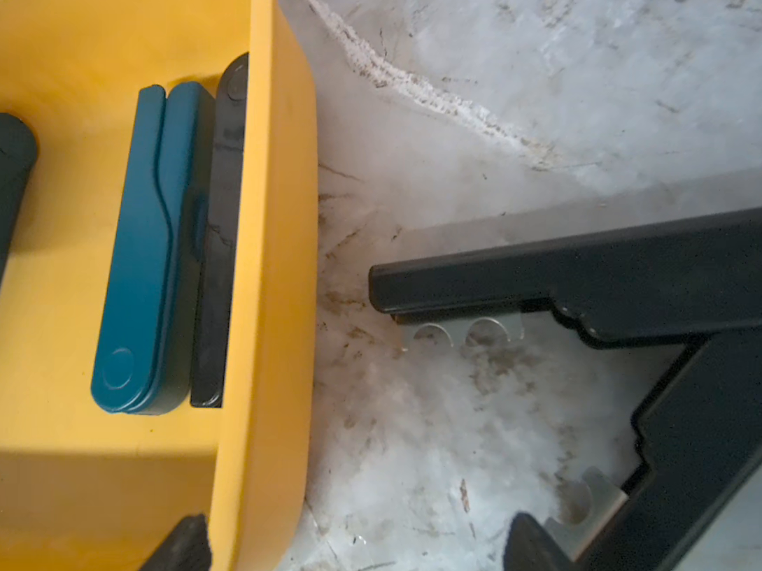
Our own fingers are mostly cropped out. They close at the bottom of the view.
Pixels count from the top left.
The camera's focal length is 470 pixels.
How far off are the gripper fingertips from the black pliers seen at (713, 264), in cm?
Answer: Roughly 11.2 centimeters.
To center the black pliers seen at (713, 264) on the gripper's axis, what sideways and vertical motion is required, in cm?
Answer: Move 9.4 centimeters to the right and 3.4 centimeters up.
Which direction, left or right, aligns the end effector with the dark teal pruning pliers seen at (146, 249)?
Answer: Left.
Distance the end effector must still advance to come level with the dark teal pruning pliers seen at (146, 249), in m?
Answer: 0.116 meters in the pointing direction.
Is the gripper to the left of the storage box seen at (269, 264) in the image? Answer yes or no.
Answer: No
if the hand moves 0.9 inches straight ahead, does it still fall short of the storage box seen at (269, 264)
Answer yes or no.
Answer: Yes
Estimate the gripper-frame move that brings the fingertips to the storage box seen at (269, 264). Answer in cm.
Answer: Using the gripper's own axes, the move from the fingertips to the storage box seen at (269, 264) is 2.6 centimeters to the left, 3.2 centimeters up and 5.5 centimeters forward.
